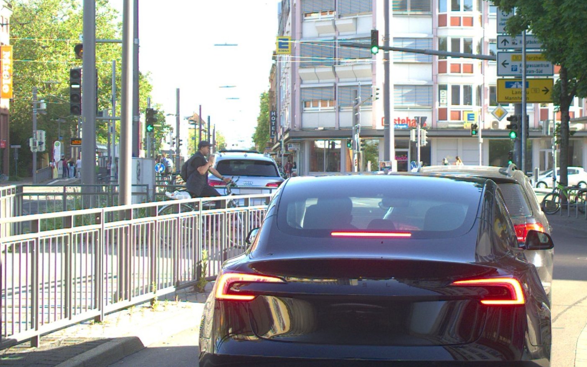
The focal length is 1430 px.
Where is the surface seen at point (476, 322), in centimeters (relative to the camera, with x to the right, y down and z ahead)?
(88, 66, 686)

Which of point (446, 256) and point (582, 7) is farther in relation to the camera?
point (582, 7)

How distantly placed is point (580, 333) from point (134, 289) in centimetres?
395

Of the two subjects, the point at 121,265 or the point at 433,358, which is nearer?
the point at 433,358

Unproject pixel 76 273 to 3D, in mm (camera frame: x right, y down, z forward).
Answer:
(-1654, 684, 10948)

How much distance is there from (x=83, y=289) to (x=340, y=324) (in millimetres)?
4600

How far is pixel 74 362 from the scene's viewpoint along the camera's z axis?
9.85 metres

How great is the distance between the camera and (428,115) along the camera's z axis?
76623 mm

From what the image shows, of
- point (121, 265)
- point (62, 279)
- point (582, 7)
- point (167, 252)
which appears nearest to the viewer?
point (62, 279)

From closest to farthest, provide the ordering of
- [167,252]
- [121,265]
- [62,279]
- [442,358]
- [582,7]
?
[442,358], [62,279], [121,265], [167,252], [582,7]

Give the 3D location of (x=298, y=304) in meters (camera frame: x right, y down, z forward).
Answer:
(0.03, 0.58, 6.87)

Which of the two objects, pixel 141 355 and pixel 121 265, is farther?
pixel 121 265

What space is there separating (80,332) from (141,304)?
1034 mm

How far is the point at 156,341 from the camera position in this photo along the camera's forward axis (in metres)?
11.3

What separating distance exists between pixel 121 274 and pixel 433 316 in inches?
219

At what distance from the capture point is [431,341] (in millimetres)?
6863

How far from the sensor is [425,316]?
6.83 m

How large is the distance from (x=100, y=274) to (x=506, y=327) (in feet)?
17.5

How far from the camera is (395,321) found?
6822mm

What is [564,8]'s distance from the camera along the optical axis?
29438mm

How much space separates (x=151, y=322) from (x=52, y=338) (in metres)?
1.34

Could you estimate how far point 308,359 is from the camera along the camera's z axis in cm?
686

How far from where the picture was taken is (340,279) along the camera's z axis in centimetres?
693
